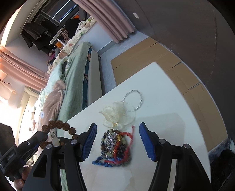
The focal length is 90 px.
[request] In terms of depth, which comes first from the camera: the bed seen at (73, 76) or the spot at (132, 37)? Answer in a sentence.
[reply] That's the bed seen at (73, 76).
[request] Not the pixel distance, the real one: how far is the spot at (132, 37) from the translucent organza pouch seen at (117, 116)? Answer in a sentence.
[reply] It's about 1.518 m.
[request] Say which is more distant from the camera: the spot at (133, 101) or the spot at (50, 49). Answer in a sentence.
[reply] The spot at (50, 49), it's more distant.
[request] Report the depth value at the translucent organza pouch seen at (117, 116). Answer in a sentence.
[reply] It's 0.210 m away.
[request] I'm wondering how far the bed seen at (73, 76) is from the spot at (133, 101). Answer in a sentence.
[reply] It's about 0.605 m.
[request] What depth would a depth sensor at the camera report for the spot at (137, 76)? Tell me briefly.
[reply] Around 0.229 m.
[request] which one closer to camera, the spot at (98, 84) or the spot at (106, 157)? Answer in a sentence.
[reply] The spot at (106, 157) is closest.
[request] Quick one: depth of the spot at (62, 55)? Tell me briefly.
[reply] Around 1.366 m.
